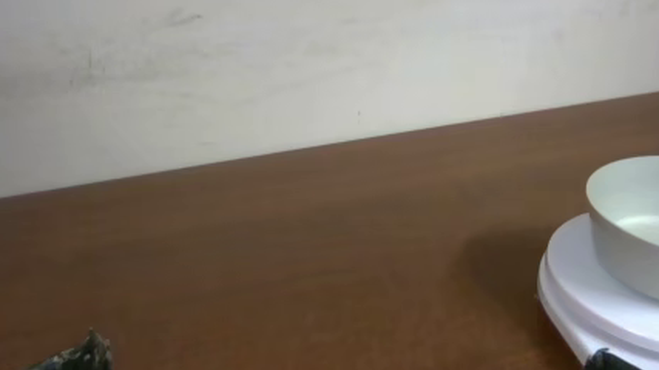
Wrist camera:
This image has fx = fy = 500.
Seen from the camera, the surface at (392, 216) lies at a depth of 470 mm.
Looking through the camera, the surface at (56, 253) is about 477 mm away.
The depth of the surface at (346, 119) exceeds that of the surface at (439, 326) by 290 mm.
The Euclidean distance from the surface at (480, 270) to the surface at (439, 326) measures 71 mm.
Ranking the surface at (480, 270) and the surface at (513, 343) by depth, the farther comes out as the surface at (480, 270).
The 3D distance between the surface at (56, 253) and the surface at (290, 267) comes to 231 mm.
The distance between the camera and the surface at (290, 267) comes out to 418 mm.
